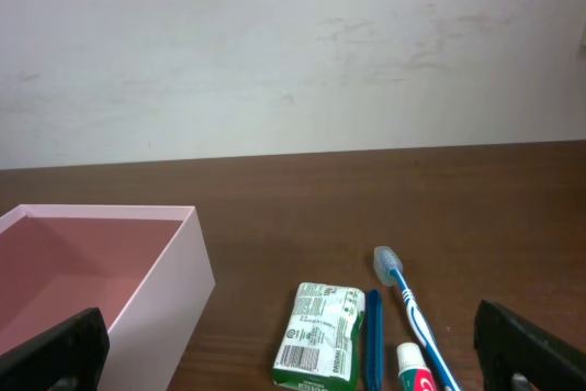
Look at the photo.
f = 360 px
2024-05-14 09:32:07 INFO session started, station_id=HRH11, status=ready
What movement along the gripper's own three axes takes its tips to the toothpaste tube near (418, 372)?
Right 0.091 meters, down 0.128 meters and forward 0.090 meters
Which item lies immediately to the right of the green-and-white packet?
A slim, dark blue object lies immediately to the right of the packet.
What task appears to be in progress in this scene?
The gripper appears to be collecting small personal care items from the table, possibly to place them in the open box.
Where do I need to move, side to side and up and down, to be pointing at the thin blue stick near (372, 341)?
Right 0.072 meters and down 0.140 meters
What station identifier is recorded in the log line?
The recorded station identifier is HRH11.
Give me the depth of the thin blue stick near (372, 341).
0.268 meters
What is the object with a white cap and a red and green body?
The object appears to be a tube of toothpaste.
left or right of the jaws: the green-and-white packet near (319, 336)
Right
